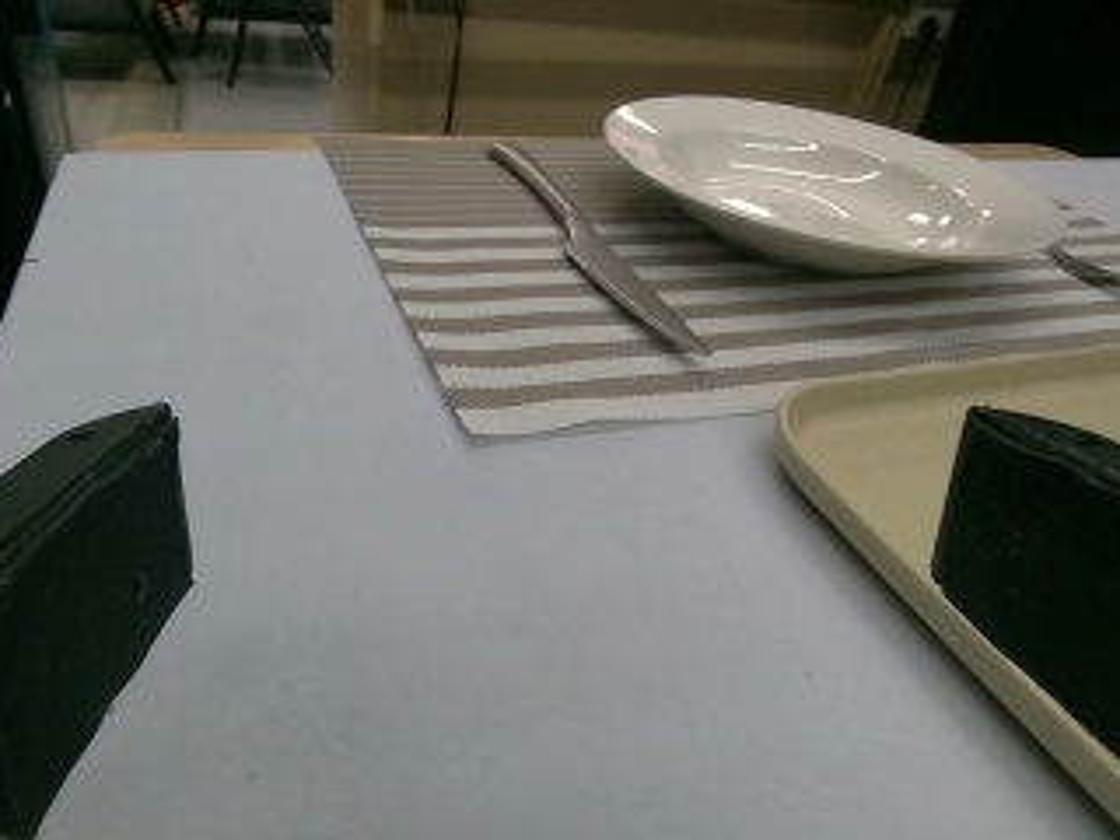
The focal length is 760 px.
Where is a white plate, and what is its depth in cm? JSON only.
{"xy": [852, 201], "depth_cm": 41.1}
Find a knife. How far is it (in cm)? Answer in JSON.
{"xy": [596, 257], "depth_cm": 32.5}
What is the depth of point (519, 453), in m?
0.22
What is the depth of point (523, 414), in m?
0.24
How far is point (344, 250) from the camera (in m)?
0.32
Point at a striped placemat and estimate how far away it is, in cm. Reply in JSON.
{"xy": [547, 362], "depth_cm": 26.0}
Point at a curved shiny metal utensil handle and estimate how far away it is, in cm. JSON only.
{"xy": [509, 152], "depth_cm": 42.5}
